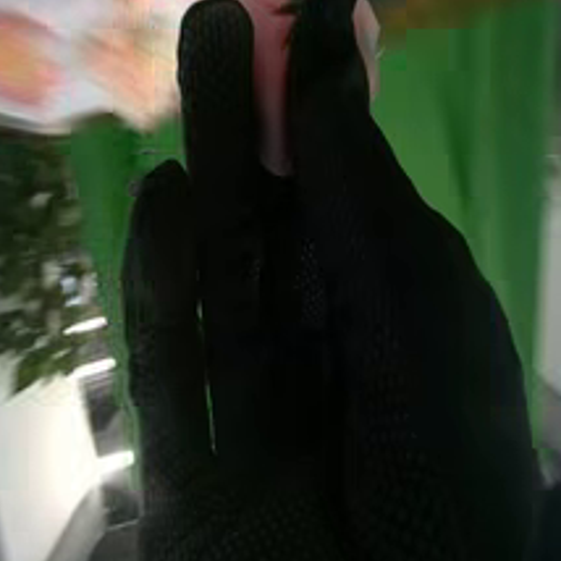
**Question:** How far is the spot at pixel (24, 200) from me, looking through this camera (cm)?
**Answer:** Roughly 225.0 cm

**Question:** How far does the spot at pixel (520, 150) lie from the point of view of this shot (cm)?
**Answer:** Roughly 119.2 cm

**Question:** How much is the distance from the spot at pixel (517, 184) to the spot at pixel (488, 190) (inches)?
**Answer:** Roughly 4.5 in

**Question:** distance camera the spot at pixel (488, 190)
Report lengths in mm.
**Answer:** Roughly 1228 mm

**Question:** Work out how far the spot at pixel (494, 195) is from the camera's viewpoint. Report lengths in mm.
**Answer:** Roughly 1229 mm

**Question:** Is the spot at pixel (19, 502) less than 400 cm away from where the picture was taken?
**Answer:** Yes

